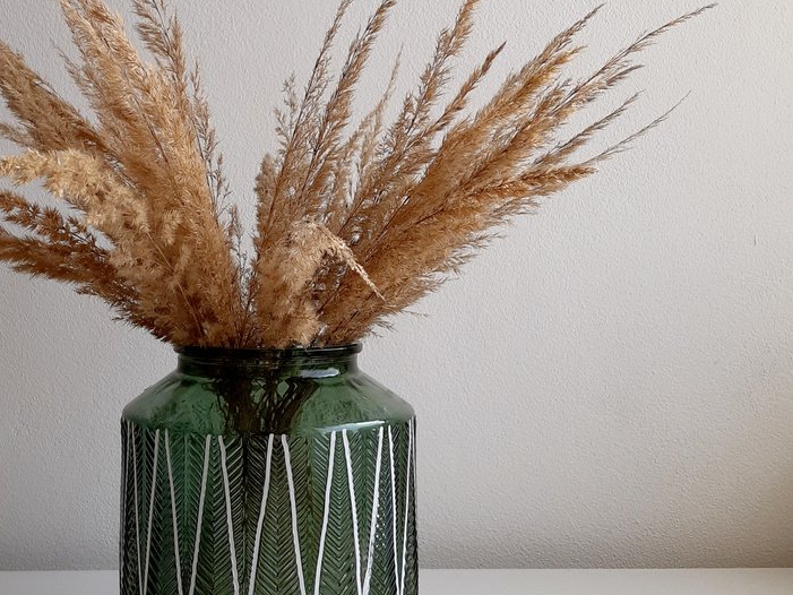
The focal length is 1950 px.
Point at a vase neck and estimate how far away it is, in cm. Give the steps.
Location: (268, 361)
Edges: (177, 362), (356, 360)
Size in pixels = √((356 - 177)² + (362 - 360)²) = 179 px
Physical size ≈ 10.0 cm
Distance from the camera = focal length · physical size / size in pixels = 1950 · 10.0 / 179 = 108.9 cm
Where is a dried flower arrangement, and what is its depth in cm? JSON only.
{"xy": [304, 195], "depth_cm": 110.4}
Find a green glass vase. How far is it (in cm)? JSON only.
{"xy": [267, 542], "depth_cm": 107.6}
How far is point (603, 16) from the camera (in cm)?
142.3
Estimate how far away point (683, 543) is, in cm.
143.5
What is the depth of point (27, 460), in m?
1.411
